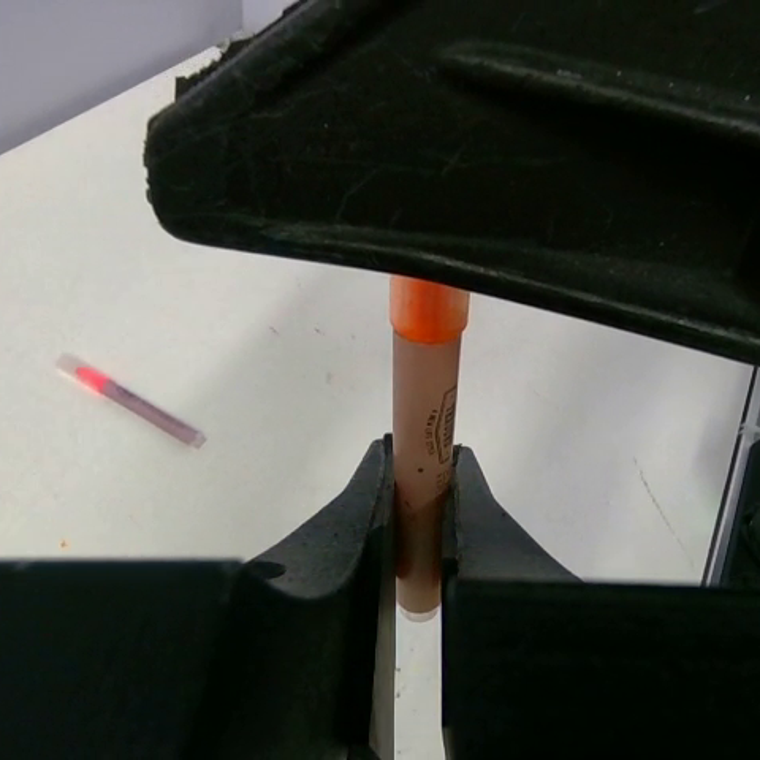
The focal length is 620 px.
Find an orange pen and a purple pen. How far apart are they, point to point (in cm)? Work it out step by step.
Orange pen: pixel (428, 309), depth ≈ 10.4 cm
Purple pen: pixel (72, 364), depth ≈ 45.1 cm
Offset across the image ≈ 27.7 cm
Depth offset = 45.1 - 10.4 = 34.7 cm
Straight-line distance = sqrt(offset across the image^2 + depth offset^2) = sqrt(27.7^2 + 34.7^2) = 44.4 cm
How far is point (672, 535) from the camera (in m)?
0.509
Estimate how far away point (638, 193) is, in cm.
7.1
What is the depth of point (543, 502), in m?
0.494
